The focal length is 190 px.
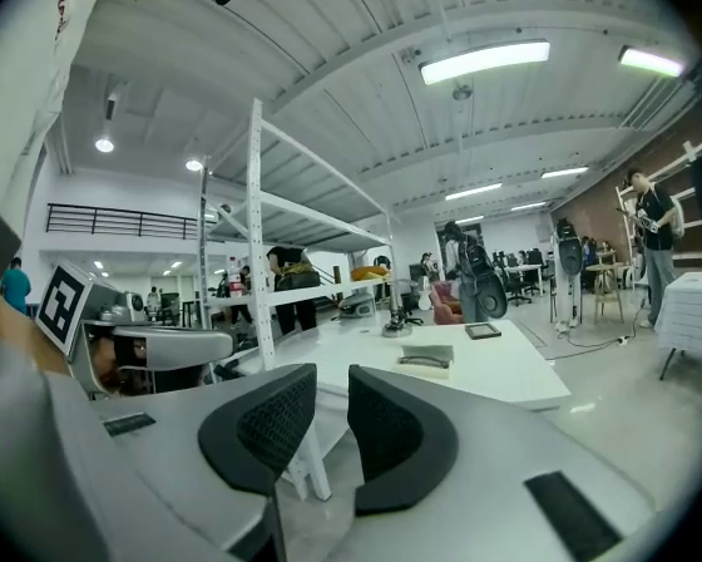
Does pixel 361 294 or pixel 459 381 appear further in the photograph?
pixel 361 294

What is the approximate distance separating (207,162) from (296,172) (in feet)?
2.02

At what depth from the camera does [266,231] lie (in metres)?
1.16

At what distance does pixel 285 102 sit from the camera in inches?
49.51

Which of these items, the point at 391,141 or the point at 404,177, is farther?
the point at 404,177

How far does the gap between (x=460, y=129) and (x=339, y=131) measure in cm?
168.1

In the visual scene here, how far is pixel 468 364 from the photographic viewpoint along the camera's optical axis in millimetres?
482

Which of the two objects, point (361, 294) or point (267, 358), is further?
point (361, 294)

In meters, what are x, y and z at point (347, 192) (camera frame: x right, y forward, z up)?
(-0.021, 1.642, 0.816)

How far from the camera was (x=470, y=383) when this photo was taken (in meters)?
0.39

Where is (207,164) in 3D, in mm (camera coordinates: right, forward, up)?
(-924, 903, 751)

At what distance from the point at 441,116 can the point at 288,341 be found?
10.031 feet

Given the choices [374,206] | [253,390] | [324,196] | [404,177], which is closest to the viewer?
[253,390]

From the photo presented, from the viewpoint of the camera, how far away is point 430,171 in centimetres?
323.7

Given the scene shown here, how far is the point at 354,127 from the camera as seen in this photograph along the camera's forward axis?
6.450 ft

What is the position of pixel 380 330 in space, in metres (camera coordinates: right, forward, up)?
(0.156, 0.985, -0.261)

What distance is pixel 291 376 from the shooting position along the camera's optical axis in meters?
0.09

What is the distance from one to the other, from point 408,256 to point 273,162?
14.869 feet

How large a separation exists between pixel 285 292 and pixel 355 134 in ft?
7.97

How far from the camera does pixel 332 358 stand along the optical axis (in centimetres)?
69.4

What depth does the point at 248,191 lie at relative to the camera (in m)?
0.63

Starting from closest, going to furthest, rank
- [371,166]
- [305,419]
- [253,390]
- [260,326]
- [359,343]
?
[253,390] → [305,419] → [260,326] → [359,343] → [371,166]

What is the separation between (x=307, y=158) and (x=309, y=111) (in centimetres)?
119.8
